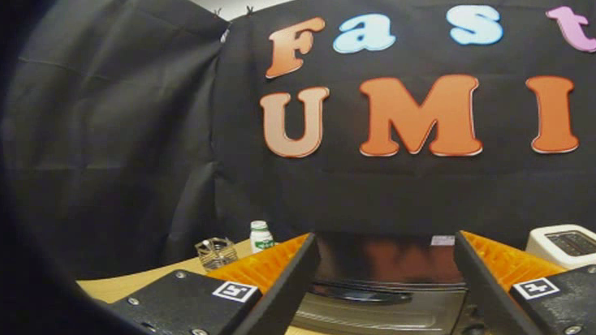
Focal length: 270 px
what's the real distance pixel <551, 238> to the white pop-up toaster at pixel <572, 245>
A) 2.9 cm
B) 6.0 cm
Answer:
B)
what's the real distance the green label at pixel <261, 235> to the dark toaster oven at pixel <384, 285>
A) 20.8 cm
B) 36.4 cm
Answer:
B)
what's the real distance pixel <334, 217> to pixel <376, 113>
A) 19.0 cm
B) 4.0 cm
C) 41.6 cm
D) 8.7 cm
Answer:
C)
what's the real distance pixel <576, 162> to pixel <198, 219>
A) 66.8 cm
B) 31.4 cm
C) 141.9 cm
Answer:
C)
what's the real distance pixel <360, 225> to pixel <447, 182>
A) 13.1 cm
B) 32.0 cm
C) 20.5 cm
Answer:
B)
